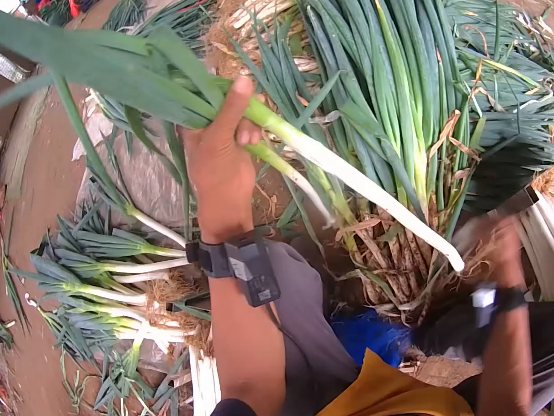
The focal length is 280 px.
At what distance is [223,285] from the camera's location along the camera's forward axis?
0.903 ft

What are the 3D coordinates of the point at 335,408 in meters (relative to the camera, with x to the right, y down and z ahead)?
(0.076, 0.295, 0.330)

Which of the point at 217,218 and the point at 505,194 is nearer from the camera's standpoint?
the point at 217,218

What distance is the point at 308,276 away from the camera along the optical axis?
0.380 meters

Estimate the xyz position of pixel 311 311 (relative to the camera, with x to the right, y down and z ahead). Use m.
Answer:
(0.043, 0.135, 0.348)

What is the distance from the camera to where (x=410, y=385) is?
0.371 metres

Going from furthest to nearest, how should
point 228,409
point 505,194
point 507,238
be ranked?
1. point 505,194
2. point 507,238
3. point 228,409

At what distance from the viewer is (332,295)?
2.485ft

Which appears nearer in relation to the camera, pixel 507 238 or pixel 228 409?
pixel 228 409

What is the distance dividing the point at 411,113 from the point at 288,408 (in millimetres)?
609

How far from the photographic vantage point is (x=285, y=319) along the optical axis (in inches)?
12.86

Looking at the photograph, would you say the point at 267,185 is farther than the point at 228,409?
Yes

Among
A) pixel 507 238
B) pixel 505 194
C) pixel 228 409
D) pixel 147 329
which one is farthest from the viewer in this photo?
pixel 147 329

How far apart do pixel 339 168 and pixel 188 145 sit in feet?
0.501

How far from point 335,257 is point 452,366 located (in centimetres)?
50.5

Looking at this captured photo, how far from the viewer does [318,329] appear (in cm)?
34.2

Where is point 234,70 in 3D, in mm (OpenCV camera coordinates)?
(-144, -439, 824)

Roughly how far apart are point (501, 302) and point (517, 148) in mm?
501

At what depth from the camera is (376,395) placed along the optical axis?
1.143 ft

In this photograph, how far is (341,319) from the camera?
71.3 cm

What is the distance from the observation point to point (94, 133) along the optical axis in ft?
4.355

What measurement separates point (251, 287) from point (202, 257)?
6.5 cm

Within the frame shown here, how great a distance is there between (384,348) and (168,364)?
2.385 ft
